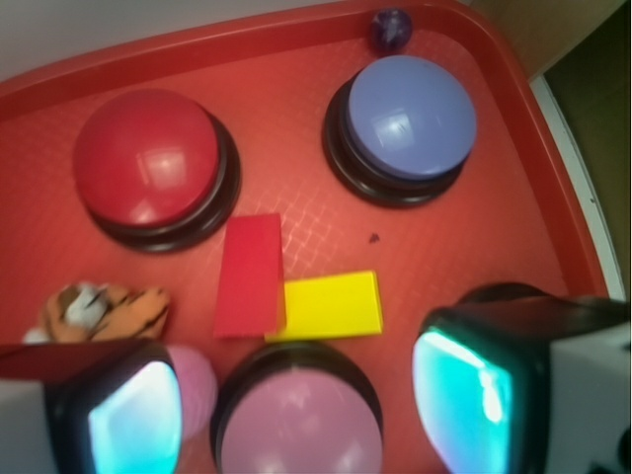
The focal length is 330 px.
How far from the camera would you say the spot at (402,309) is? The z-distance from the camera to the spot at (402,309) is 18.4 cm.
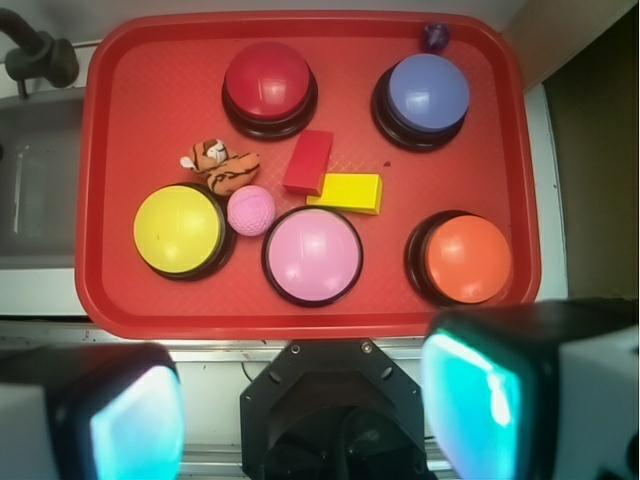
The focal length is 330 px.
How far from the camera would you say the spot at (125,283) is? The z-distance from the camera to the spot at (125,283) is 29.6 cm.
